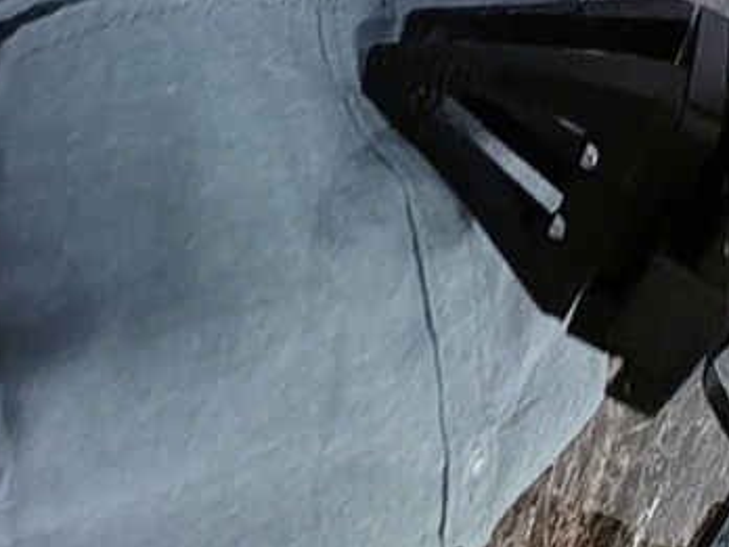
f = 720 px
- the spot at pixel 667,254 distance from lens: 134 mm.
- 3D distance between the spot at pixel 667,254 and the spot at pixel 595,309: 31 mm.
- the spot at pixel 149,294 / the spot at pixel 396,66 distance: 80 mm.
- the spot at pixel 396,66 depth value: 170 mm.
- more remote of the spot at pixel 262,22 and the spot at pixel 82,156: The spot at pixel 262,22.
